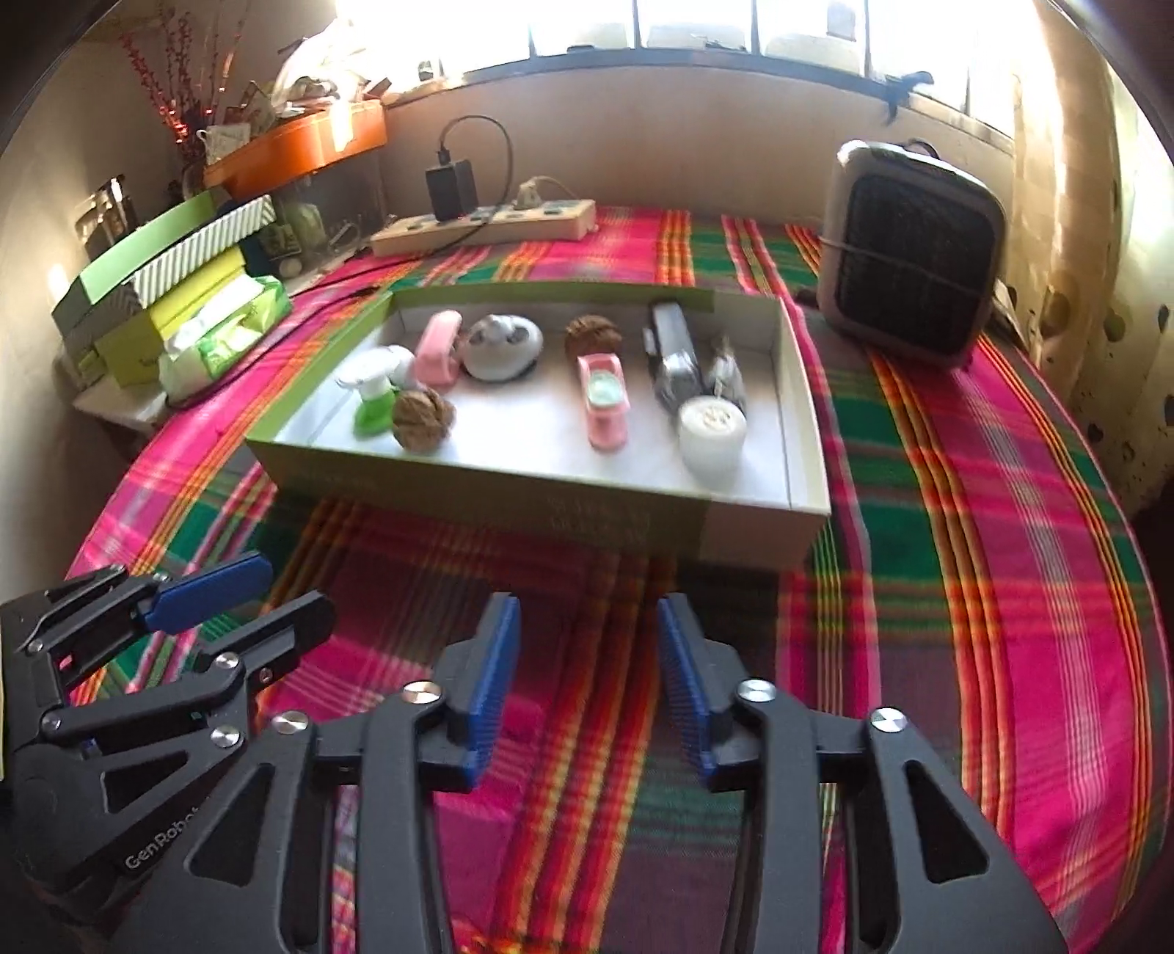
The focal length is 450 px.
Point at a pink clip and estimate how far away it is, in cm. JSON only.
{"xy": [601, 372], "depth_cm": 19.1}
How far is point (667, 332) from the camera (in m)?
0.202
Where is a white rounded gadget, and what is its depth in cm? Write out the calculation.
Pixel: (711, 425)
Endpoints: (712, 397), (712, 476)
Size in the image = 476 - 397 = 79 px
Actual size ~ 3.3 cm
Depth = focal length * actual size / size in the image = 450 * 3.3 / 79 = 18.8 cm
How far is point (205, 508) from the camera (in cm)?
19.5
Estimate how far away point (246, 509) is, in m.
0.190
